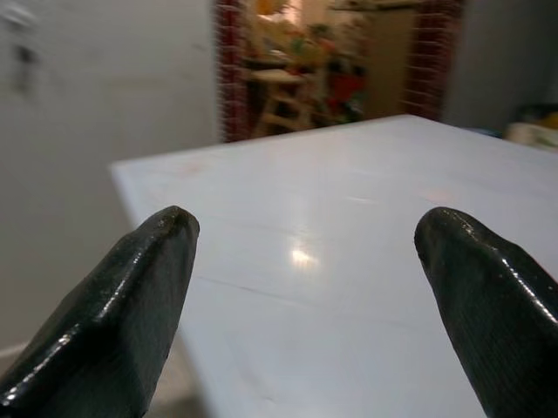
Of the spot at pixel (x=444, y=148) and the spot at pixel (x=357, y=321), which one is farther from the camera? Use a full sentence.
=> Of the spot at pixel (x=357, y=321) and the spot at pixel (x=444, y=148), the more distant from the viewpoint is the spot at pixel (x=444, y=148).
Going by depth from the camera, is the spot at pixel (x=543, y=275) the nearer one relative to the spot at pixel (x=109, y=93)? True or false?
=> true
Distance from camera to the spot at pixel (x=395, y=132): does it exceed 2 m? True or false?
=> false
How far off is the spot at pixel (x=98, y=26) from whoever took this picture? Use a full sentence.
=> The depth of the spot at pixel (x=98, y=26) is 0.875 m.
Please estimate how far the spot at pixel (x=395, y=132) lies from the spot at pixel (x=98, y=26). Use a full sentence.
=> A string stretched from the spot at pixel (x=395, y=132) to the spot at pixel (x=98, y=26) would measure 0.779 m.
